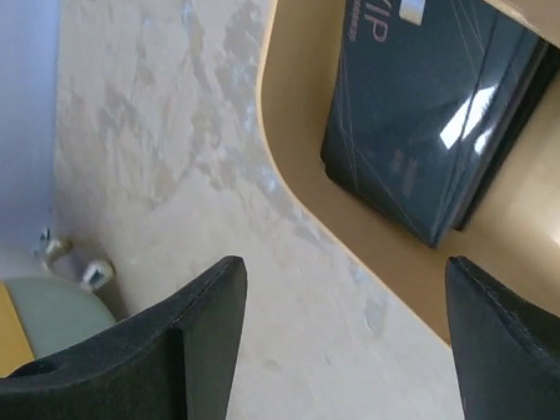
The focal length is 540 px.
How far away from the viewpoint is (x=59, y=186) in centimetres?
61.0

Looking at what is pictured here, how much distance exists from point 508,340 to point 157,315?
6.3 centimetres

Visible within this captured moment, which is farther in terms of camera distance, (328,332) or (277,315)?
(277,315)

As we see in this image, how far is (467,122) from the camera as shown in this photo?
0.153 m

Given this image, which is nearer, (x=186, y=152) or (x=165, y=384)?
(x=165, y=384)

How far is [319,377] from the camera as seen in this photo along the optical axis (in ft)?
1.066

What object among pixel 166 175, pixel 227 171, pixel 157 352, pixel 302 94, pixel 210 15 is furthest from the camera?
pixel 166 175

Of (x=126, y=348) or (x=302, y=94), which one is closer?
(x=126, y=348)

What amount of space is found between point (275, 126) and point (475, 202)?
3.10 inches

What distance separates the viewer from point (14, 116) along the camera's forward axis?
0.561 metres

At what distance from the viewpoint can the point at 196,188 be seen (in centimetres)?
36.5

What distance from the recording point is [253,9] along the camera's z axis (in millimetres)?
256

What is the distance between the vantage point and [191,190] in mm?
369

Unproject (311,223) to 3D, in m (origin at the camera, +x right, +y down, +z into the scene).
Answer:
(0.017, 0.007, 0.279)

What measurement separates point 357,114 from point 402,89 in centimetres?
2.3

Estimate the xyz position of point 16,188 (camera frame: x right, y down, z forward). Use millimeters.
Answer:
(-295, -24, 654)

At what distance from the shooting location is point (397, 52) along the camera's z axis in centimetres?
16.4

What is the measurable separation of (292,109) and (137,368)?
0.142m

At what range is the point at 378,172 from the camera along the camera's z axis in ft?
0.615

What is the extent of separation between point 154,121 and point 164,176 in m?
0.040

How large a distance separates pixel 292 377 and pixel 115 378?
0.294 m

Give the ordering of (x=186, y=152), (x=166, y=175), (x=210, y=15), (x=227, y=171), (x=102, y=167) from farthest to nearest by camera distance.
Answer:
(x=102, y=167)
(x=166, y=175)
(x=186, y=152)
(x=227, y=171)
(x=210, y=15)

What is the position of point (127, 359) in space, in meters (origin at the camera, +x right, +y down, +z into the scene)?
(-0.022, 0.022, 0.082)
